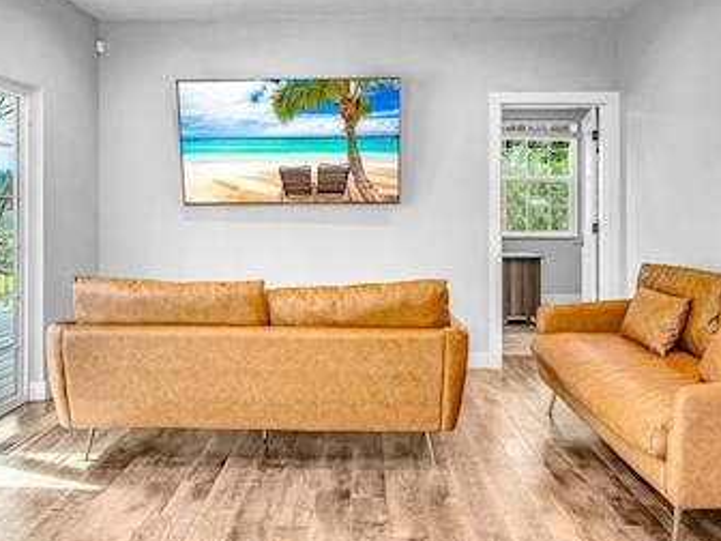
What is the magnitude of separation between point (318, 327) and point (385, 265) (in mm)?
2353

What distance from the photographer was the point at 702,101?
402 cm

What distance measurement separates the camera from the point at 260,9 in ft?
16.4

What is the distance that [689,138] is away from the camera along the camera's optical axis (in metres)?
4.21

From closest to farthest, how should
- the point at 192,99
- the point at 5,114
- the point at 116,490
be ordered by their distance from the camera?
1. the point at 116,490
2. the point at 5,114
3. the point at 192,99

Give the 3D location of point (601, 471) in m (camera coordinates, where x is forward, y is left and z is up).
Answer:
(3.45, -1.15, -0.94)

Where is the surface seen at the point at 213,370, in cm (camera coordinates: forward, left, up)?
(323, 67, -45)

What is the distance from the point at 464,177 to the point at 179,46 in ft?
8.14

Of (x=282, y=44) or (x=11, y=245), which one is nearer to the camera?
(x=11, y=245)

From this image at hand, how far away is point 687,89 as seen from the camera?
421cm

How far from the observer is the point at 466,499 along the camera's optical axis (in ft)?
10.2

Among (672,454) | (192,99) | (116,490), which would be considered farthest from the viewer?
(192,99)

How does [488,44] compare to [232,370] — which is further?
[488,44]

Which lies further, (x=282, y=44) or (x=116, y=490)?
(x=282, y=44)

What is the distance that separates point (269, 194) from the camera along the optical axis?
544cm

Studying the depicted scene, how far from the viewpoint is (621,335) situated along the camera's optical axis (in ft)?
13.8

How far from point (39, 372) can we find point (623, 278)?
13.8 feet

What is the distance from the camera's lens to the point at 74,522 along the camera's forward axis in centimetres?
284

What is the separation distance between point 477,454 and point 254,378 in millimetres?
1233

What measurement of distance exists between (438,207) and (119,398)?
300 centimetres

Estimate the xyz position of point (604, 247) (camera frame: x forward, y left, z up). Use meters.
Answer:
(5.45, -1.89, 0.19)

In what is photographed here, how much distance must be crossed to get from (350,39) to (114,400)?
3.31 m

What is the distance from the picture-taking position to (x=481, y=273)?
5.50m
